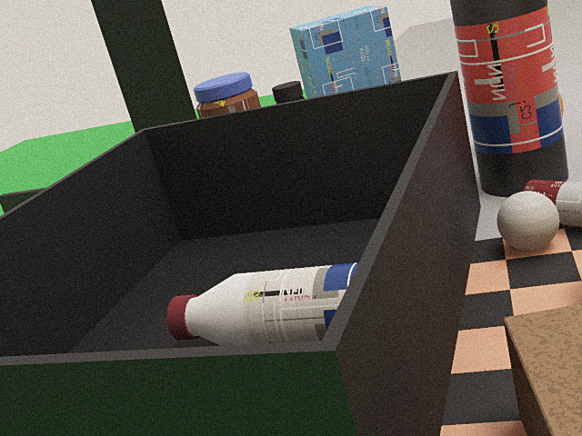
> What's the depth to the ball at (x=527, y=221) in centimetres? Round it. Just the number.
49
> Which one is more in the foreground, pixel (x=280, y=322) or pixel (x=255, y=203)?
pixel (x=280, y=322)
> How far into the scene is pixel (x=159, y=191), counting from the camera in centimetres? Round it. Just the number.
69
